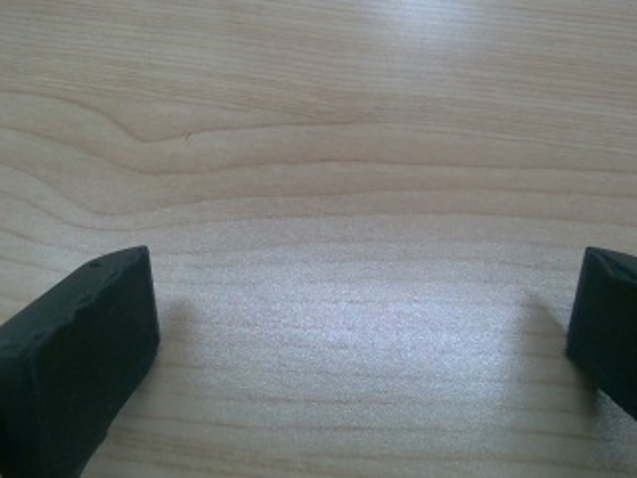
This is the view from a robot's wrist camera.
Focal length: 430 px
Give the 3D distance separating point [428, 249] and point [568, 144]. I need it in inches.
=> 2.2 in
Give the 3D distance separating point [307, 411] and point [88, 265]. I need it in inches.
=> 2.1 in
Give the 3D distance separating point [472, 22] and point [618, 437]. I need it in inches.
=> 5.0 in
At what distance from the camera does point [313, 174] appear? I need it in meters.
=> 0.119 m
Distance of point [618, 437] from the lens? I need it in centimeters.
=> 8.9 cm
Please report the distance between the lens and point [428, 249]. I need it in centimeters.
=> 10.9 cm
